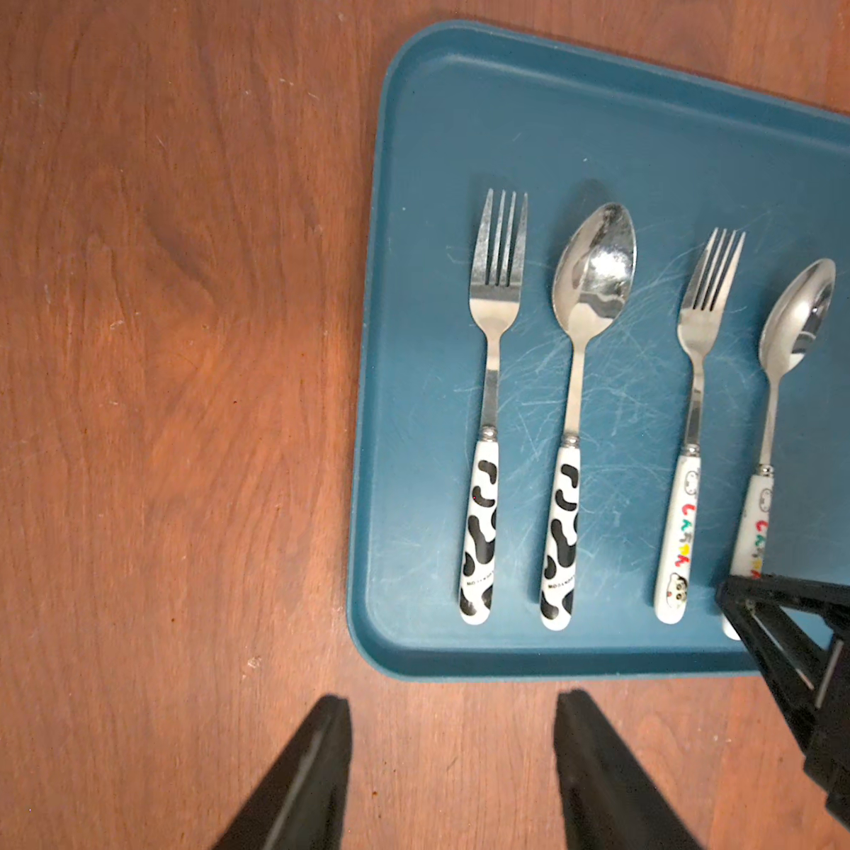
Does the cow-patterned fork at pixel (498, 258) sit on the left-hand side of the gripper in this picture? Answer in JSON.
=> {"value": false}
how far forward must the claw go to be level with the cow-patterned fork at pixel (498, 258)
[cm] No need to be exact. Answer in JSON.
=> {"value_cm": 16}
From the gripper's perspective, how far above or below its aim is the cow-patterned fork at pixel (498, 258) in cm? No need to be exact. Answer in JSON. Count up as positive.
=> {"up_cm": 6}
